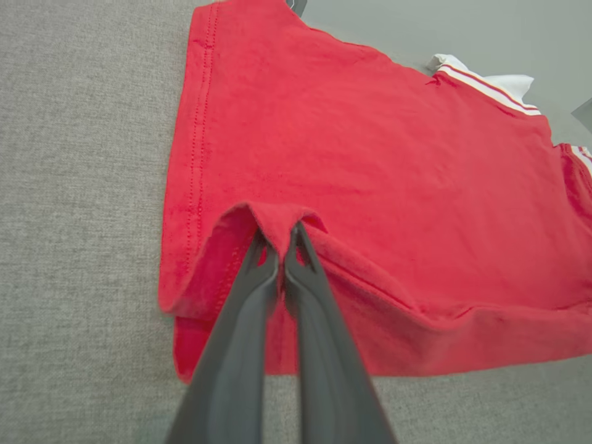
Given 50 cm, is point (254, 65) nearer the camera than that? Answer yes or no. yes
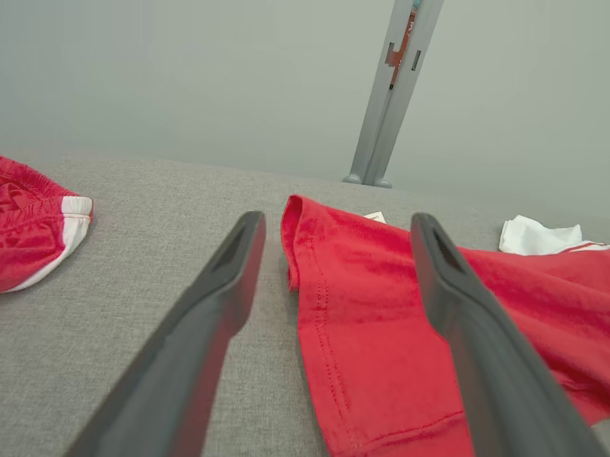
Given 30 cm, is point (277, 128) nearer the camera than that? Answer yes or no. no
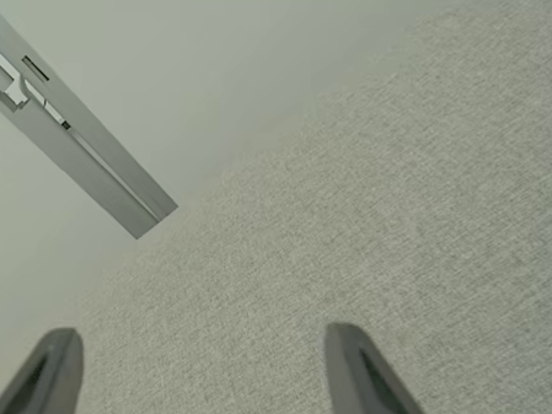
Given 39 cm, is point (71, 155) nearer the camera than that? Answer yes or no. no
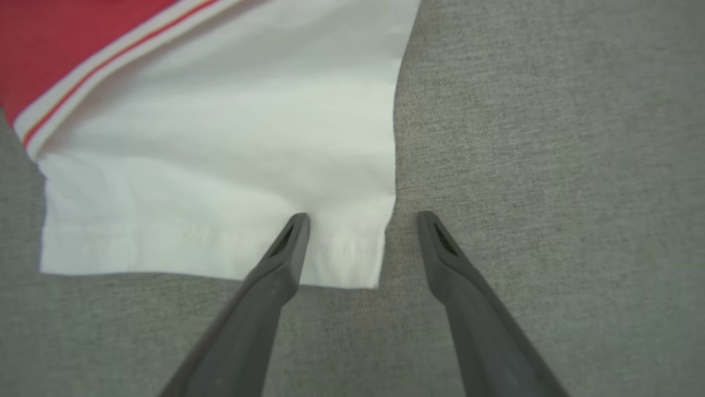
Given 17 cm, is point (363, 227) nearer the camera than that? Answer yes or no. yes
